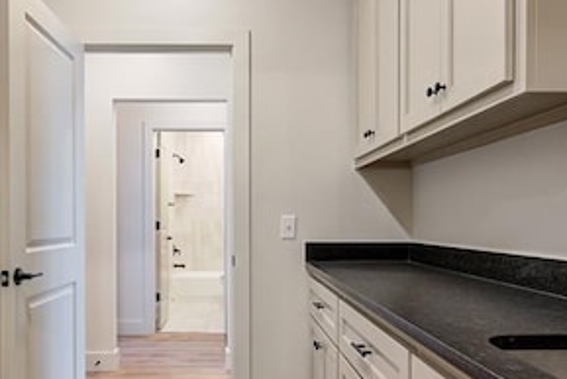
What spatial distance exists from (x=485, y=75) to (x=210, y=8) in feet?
6.01

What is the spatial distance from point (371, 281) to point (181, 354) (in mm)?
2953

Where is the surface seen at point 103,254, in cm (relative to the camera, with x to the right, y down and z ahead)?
(-139, 50, 423)

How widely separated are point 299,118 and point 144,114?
2607mm

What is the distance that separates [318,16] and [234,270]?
1.34 meters

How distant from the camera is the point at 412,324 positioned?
43.9 inches

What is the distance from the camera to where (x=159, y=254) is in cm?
557

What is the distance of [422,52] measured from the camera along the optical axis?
70.6 inches

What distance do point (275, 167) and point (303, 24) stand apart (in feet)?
2.41

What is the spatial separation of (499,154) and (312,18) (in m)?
1.32

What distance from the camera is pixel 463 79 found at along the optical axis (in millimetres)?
1463

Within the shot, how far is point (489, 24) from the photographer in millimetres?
1321

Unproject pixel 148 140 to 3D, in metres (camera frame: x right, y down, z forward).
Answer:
(-1.23, -0.43, 5.06)

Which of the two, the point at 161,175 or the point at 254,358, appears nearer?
the point at 254,358

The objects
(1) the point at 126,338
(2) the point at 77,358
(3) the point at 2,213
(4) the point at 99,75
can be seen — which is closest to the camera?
(3) the point at 2,213

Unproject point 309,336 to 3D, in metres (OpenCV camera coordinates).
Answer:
(0.12, 0.73, 2.74)

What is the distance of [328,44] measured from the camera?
287cm

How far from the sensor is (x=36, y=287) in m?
2.12

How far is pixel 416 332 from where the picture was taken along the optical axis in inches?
42.4

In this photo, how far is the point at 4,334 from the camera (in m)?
1.90

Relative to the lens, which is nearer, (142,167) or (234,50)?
(234,50)

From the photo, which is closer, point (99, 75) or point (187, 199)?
point (99, 75)

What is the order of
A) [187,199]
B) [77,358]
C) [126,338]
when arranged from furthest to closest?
1. [187,199]
2. [126,338]
3. [77,358]
